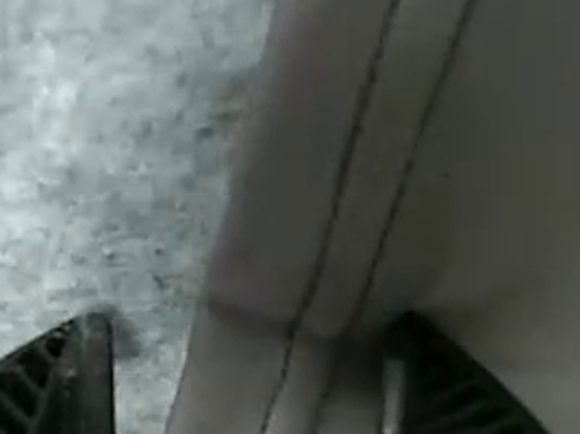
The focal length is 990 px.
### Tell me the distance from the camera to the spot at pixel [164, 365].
12.4 cm

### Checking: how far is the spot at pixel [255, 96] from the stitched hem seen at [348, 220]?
1.9 cm

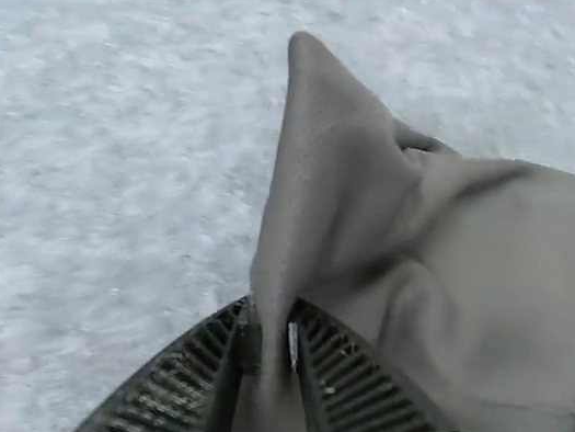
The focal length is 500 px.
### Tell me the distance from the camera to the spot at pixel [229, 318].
11.9 cm

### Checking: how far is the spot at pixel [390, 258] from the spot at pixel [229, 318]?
8.4 cm

